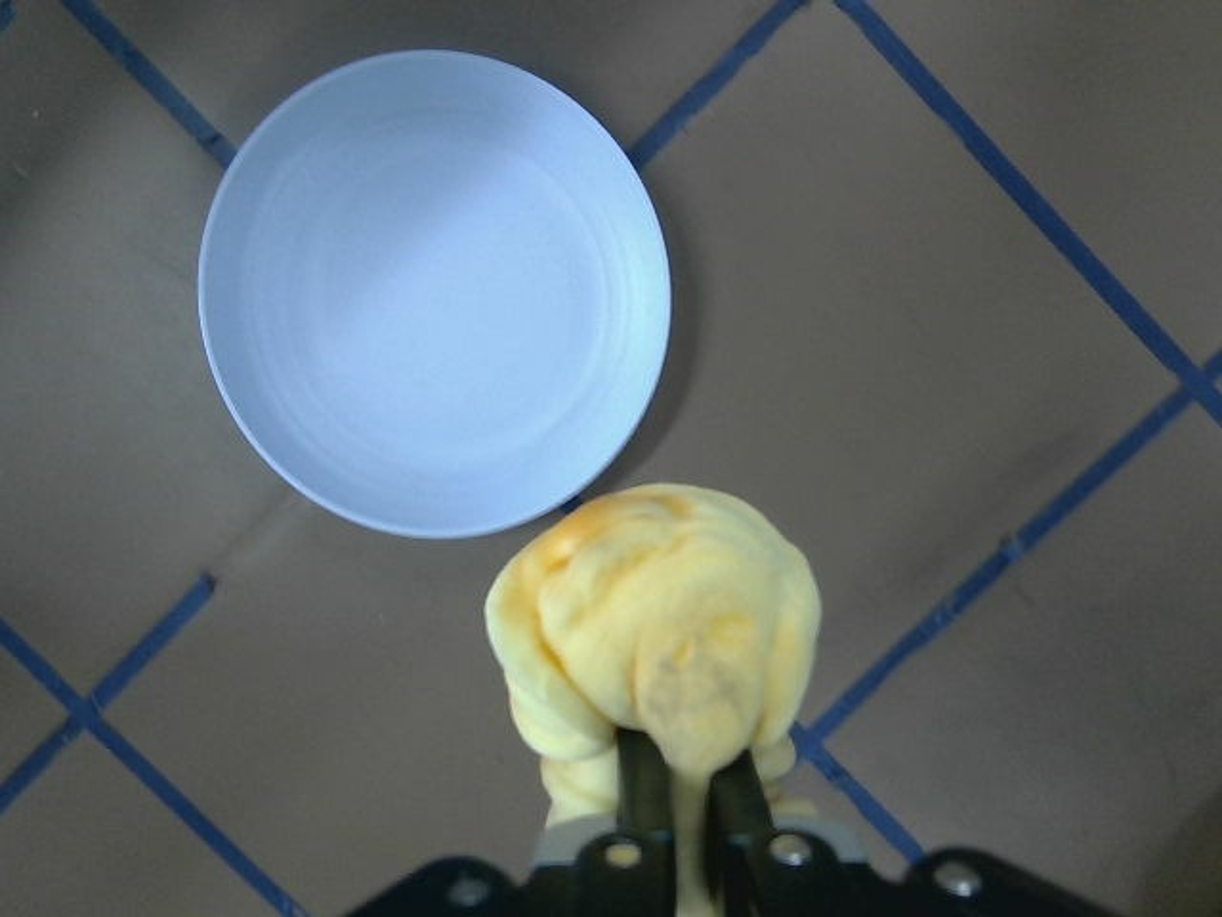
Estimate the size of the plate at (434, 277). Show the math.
Real span ≈ 20.2 cm
Edge pixels: (434, 52), (434, 535)
Apparent span = 535 - 52 = 483 px
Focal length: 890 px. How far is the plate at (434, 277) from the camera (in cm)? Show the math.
Distance from the camera = focal length * real span / apparent span = 890 * 20.2 / 483 = 37.2 cm
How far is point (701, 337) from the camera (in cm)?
39.8
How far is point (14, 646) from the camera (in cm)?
42.2
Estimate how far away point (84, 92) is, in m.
0.393
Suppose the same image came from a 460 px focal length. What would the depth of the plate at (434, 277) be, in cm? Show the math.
Distance from the camera = focal length * real span / apparent span = 460 * 20.2 / 483 = 19.2 cm
